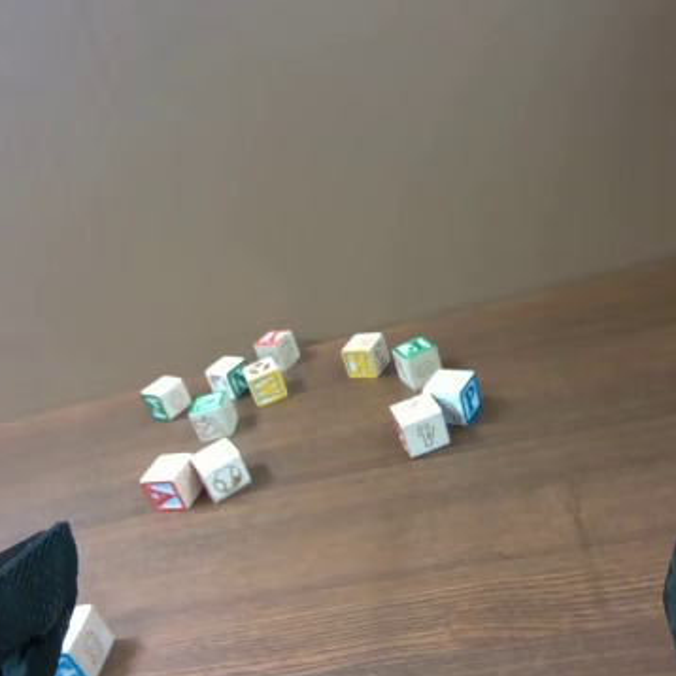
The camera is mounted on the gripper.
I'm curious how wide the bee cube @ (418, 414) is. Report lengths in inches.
Best guess: 1.2 inches.
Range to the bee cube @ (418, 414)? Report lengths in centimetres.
Close to 42.4 centimetres.
